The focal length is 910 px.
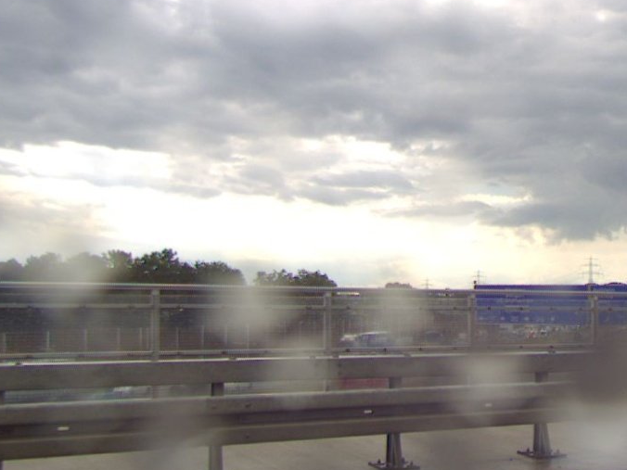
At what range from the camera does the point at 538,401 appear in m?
6.94

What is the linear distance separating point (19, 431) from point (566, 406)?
392cm

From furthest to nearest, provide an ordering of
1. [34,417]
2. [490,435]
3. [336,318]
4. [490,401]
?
[336,318], [490,435], [490,401], [34,417]

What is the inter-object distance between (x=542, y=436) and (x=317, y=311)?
3.31 m

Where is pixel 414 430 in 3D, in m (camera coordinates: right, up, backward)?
(0.89, -1.66, -7.99)

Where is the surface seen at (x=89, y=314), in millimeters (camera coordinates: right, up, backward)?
(-2080, -742, -9291)

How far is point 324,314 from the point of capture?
10104 mm

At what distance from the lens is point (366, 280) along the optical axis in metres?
10.3

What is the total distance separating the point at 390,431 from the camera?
22.1 ft

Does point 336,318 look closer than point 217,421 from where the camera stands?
No

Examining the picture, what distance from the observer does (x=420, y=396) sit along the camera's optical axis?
669cm

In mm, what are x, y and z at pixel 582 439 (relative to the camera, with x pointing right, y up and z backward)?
(2308, -1685, -7513)

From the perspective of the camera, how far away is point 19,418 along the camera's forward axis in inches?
229

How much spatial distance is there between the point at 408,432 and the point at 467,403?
3.86 ft

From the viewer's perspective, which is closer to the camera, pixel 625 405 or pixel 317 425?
pixel 317 425

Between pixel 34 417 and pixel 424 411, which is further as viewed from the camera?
pixel 424 411

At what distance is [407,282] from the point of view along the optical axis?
1046 cm

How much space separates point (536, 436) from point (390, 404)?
1432 mm

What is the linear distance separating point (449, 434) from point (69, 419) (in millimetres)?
3309

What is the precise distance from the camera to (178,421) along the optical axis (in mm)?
6086

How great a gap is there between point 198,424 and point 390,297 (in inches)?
182

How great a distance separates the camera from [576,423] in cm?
829

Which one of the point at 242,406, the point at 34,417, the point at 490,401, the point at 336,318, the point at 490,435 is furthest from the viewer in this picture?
the point at 336,318
